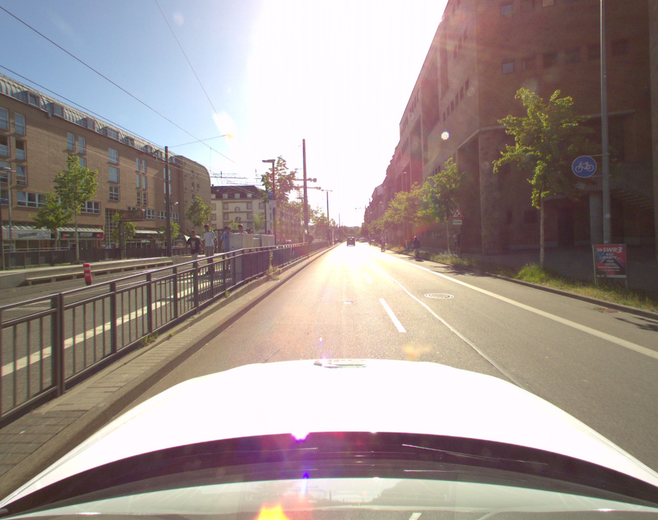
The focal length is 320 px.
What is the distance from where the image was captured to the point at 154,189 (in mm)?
57615

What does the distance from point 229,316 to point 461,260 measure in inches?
631

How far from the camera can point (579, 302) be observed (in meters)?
7.59

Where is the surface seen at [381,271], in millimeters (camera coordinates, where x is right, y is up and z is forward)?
(2527, -503, 15216)

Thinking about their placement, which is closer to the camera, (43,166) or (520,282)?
(520,282)

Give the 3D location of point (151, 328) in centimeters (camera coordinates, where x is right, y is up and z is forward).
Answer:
(-247, -93, 459)

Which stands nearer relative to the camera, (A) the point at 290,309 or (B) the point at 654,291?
(A) the point at 290,309

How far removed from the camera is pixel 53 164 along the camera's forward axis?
3840 centimetres

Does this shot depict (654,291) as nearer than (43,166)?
Yes

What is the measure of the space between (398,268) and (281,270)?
20.1 feet

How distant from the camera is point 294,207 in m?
29.0

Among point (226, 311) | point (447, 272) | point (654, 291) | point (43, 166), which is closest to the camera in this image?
point (226, 311)

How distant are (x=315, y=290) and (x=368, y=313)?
3440 millimetres

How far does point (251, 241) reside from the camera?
9.73 metres

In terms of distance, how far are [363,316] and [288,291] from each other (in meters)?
3.63

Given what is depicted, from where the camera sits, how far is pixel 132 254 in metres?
23.6

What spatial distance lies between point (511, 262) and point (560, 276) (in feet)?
19.7

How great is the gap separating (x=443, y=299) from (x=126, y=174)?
5692cm

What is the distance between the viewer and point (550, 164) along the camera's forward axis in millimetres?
10549

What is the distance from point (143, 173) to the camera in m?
54.5

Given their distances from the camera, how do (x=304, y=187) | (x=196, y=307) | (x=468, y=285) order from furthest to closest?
(x=304, y=187)
(x=468, y=285)
(x=196, y=307)

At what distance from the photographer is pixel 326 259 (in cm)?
2455

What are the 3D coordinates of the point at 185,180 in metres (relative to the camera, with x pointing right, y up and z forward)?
(-30.20, 16.59, 67.05)
